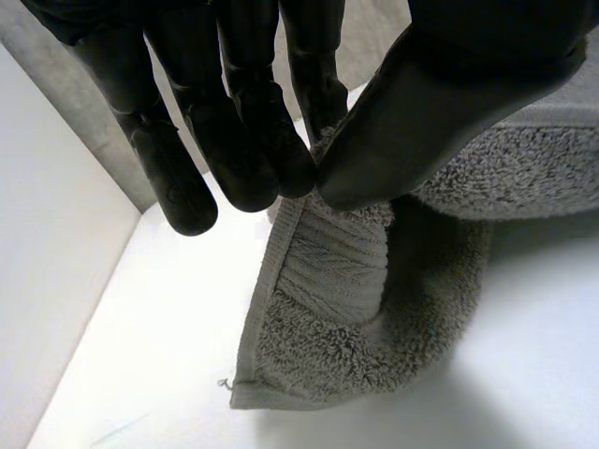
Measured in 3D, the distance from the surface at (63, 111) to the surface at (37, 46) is 10.2 centimetres.
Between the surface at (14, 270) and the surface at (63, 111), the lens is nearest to the surface at (14, 270).
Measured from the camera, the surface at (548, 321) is 17.6 centimetres away.
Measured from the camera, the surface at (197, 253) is 43.0 centimetres away.
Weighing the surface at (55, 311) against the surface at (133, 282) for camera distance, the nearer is the surface at (55, 311).
